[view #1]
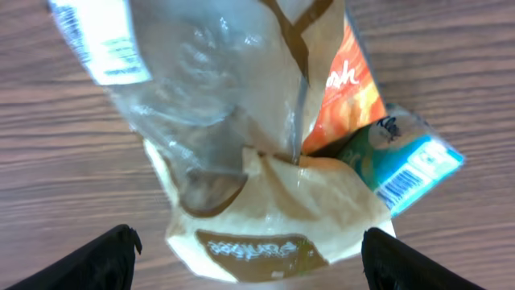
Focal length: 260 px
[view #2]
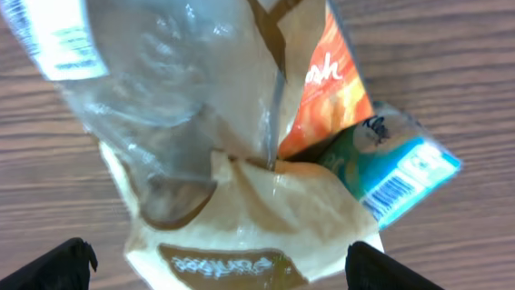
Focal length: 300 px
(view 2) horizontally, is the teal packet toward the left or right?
right

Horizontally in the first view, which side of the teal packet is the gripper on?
left

